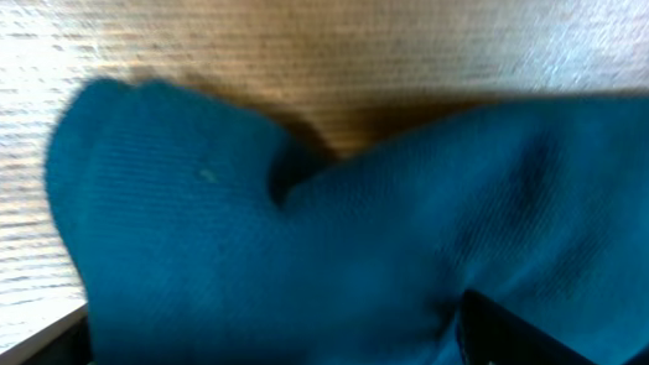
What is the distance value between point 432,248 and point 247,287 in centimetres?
4.5

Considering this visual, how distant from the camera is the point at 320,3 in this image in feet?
0.29

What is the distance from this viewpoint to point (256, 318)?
89 millimetres

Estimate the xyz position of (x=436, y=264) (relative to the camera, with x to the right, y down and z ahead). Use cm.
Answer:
(2.7, 2.0, 10.0)

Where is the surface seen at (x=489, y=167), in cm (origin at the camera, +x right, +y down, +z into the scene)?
(3.9, -0.4, 9.8)

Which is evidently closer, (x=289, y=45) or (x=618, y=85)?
(x=289, y=45)

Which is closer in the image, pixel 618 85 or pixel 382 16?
pixel 382 16

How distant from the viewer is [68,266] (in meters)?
0.09

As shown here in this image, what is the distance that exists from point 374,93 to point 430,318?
5.8 cm

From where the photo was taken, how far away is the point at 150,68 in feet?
0.28

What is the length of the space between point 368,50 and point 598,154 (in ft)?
0.21

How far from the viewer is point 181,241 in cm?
8.0

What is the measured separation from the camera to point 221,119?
0.274 ft

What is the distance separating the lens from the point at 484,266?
0.10m

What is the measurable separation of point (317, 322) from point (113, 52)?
2.98 inches

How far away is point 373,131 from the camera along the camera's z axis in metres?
0.10

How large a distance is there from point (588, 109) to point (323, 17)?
74mm

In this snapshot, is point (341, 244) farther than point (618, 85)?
No

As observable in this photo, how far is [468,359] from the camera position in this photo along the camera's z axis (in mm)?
94

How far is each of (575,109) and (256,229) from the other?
0.286ft

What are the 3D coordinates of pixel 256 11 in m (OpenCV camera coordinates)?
(-0.015, -0.037, 0.086)
